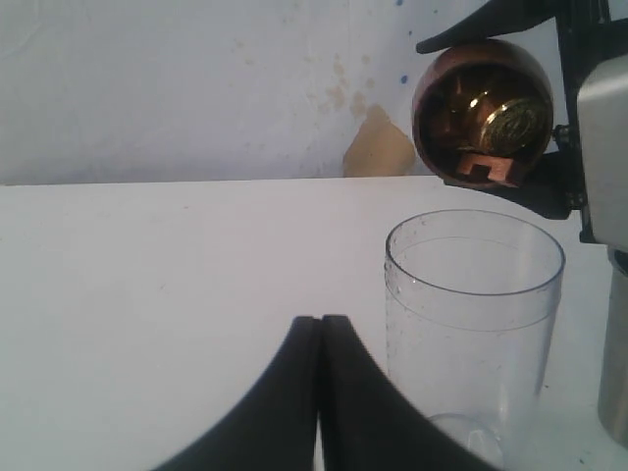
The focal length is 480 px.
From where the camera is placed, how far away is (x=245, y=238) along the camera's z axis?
1.845 feet

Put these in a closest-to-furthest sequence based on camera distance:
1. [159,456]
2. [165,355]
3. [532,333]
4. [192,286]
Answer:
1. [532,333]
2. [159,456]
3. [165,355]
4. [192,286]

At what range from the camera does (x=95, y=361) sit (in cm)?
39.4

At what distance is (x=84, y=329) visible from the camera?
432mm

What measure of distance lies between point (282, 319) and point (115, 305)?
0.534ft

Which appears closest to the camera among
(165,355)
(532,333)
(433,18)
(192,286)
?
(532,333)

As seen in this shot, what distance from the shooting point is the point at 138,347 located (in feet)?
1.332

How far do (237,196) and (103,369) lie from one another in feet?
1.068

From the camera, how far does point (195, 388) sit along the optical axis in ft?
1.191

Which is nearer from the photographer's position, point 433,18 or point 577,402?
point 577,402

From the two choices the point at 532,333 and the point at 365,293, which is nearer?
the point at 532,333

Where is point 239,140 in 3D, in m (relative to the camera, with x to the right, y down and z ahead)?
(-0.107, -0.108, 0.711)

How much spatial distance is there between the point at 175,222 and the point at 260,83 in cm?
22.4

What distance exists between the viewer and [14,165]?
2.422 feet

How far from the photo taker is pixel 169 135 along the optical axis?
0.710m

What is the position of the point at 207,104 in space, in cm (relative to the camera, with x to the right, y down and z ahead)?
(-14.8, -15.5, 68.6)

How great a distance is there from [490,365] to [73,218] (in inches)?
22.17

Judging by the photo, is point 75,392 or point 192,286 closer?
point 75,392

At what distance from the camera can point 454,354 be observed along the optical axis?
243mm

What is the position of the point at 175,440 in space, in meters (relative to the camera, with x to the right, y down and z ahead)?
(-0.091, 0.150, 0.324)

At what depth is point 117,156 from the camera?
727 millimetres

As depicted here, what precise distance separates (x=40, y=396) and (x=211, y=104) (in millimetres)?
438

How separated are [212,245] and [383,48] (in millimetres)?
344
